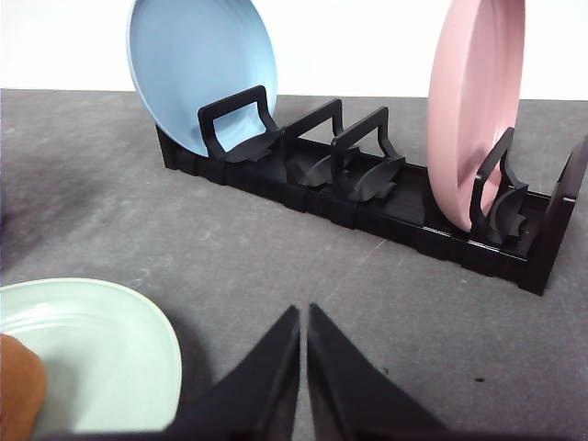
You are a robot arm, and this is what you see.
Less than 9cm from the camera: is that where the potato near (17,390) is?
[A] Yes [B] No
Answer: B
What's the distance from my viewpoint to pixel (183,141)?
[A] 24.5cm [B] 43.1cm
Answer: B
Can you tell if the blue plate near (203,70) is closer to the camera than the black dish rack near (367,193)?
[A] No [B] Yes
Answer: A
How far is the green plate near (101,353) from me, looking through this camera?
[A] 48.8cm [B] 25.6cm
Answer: B
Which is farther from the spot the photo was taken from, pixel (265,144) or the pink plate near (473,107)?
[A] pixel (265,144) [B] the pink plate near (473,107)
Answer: A
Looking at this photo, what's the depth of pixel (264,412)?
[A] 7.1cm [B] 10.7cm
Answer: A
